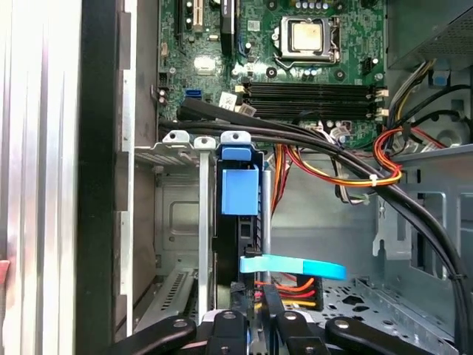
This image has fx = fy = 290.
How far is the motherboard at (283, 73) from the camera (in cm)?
31.5
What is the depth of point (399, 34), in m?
0.309
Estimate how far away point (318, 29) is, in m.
0.313
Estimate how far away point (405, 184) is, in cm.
28.6
